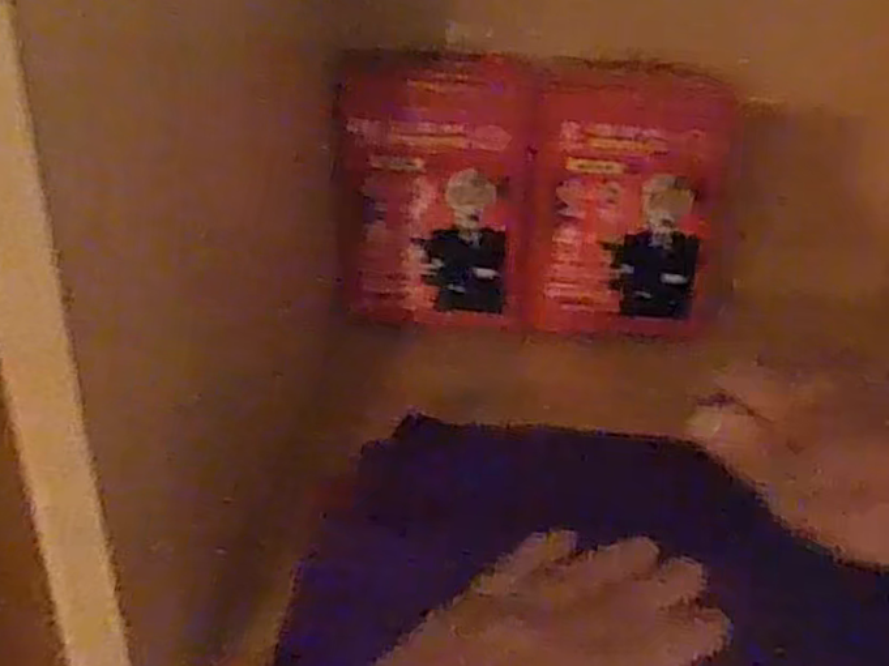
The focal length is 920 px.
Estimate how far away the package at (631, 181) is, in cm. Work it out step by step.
Edge pixels: (631, 62), (631, 333)
Real size ≈ 19.6 cm
Size in the image = 333 - 62 = 271 px
Distance from the camera = focal length * real size / size in the image = 920 * 19.6 / 271 = 66.5 cm
